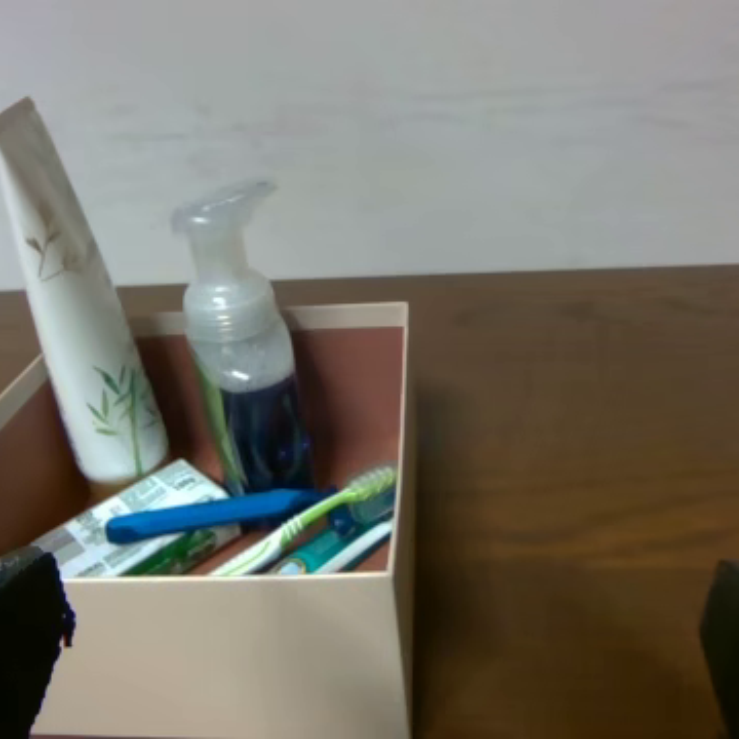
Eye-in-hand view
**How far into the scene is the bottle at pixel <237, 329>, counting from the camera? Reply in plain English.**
The depth is 11 inches.

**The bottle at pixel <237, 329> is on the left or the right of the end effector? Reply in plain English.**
It's left for the bottle at pixel <237, 329>.

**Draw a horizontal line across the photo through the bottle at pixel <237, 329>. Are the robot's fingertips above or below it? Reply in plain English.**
The robot's fingertips appear below the bottle at pixel <237, 329> in the photo.

